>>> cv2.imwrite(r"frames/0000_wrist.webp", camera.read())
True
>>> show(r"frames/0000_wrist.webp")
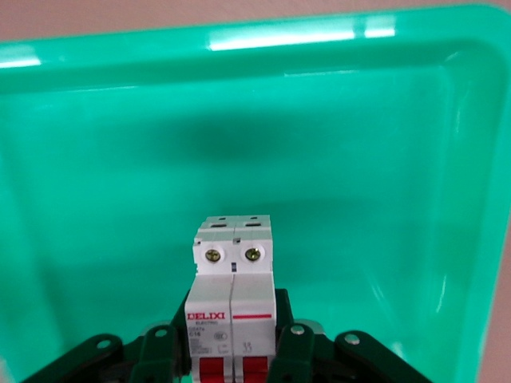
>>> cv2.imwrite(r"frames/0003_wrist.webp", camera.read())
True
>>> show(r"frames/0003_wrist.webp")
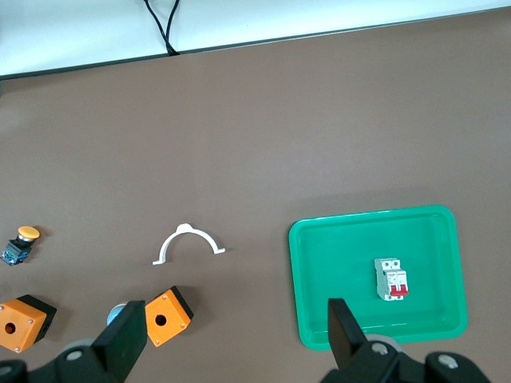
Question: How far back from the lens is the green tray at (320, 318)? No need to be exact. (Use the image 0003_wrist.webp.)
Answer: 64 cm, roughly.

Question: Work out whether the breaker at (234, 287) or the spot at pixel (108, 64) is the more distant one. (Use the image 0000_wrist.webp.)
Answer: The spot at pixel (108, 64) is the more distant one.

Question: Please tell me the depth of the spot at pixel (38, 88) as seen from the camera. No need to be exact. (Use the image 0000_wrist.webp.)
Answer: 18 cm, roughly.

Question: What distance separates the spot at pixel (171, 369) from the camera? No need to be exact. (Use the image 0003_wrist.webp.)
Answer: Somewhere near 65 cm.

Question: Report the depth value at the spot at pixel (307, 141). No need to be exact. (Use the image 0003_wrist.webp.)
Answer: I'd say 66 cm.

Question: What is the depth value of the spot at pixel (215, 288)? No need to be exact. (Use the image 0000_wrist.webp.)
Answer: Close to 13 cm.

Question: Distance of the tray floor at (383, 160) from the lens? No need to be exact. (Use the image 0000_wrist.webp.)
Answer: Depth: 19 cm.

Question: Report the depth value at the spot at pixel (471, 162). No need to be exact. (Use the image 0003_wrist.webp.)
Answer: Approximately 64 cm.

